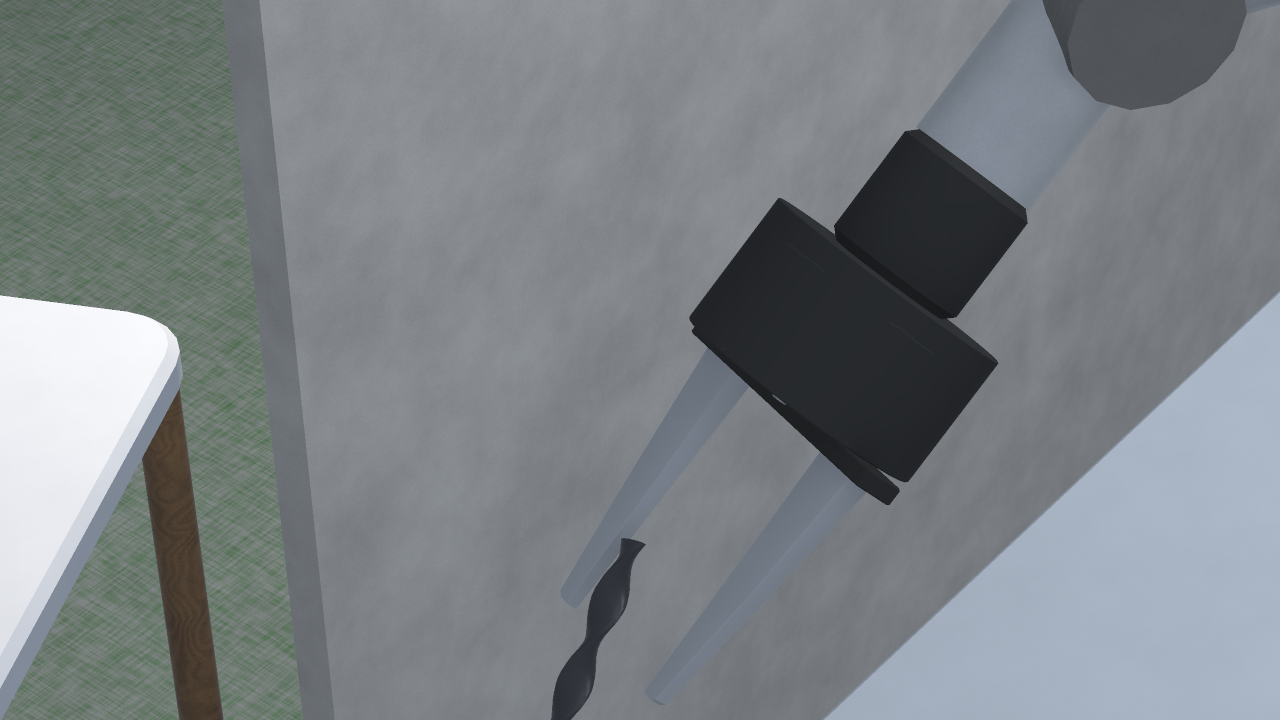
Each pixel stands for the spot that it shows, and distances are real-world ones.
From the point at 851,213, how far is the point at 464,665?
60.1 cm

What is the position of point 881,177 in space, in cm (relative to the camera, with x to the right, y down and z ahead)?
(7.0, -5.3, 99.8)

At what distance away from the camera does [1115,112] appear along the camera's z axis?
6.172 ft

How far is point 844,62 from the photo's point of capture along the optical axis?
162.3 cm

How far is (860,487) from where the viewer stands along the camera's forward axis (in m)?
0.970

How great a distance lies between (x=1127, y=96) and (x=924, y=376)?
3.96 inches

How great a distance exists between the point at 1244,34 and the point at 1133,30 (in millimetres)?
1029

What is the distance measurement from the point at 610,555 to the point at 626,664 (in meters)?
0.640

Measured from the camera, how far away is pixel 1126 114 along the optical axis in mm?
1894

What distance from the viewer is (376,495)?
144.7cm

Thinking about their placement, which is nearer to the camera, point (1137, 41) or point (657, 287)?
point (1137, 41)

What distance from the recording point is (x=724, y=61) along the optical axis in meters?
1.537

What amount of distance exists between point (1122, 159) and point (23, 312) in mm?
652

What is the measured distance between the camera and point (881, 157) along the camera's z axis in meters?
1.688

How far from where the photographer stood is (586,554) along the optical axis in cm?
104.7

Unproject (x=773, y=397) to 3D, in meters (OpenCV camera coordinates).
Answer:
(0.039, 0.011, 1.012)

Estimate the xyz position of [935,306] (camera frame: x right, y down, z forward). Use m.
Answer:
(0.086, -0.015, 0.994)

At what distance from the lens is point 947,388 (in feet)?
3.236

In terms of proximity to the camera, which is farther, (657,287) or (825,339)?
(657,287)

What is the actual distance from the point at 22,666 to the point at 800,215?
0.929m
